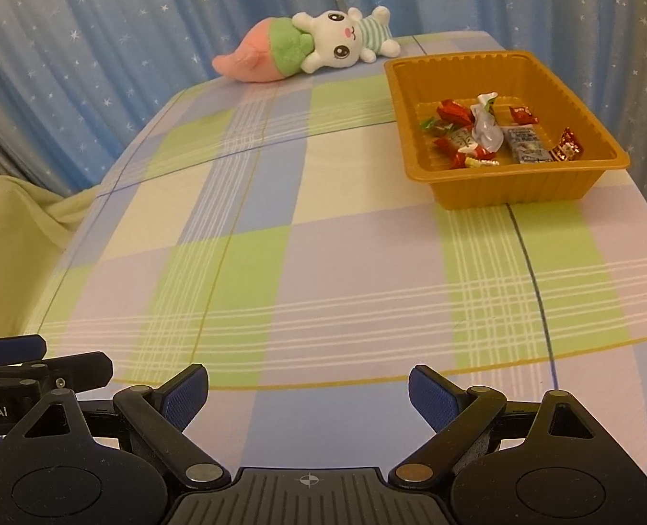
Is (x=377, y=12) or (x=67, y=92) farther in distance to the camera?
(x=67, y=92)

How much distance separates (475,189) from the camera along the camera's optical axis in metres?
0.287

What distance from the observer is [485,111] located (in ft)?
1.205

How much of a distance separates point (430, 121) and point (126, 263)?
0.419 metres

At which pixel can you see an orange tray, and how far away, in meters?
(516, 190), 0.283 meters

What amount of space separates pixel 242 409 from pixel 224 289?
0.410 feet

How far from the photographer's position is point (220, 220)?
0.410 m

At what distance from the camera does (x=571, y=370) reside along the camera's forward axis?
0.660ft

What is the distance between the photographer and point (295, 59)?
1.951 feet

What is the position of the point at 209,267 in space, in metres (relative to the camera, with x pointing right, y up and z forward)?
(-0.119, -0.004, 0.363)

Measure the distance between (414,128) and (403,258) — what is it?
145 mm

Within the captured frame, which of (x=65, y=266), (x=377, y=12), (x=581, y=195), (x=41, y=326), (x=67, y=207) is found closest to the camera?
(x=581, y=195)

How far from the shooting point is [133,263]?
1.342ft

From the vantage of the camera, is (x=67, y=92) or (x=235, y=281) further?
(x=67, y=92)

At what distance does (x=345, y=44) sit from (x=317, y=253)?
0.462 meters

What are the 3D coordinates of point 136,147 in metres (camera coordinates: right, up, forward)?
(-0.391, 0.249, 0.660)

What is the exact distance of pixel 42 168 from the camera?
1065 millimetres

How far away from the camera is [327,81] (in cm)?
59.4
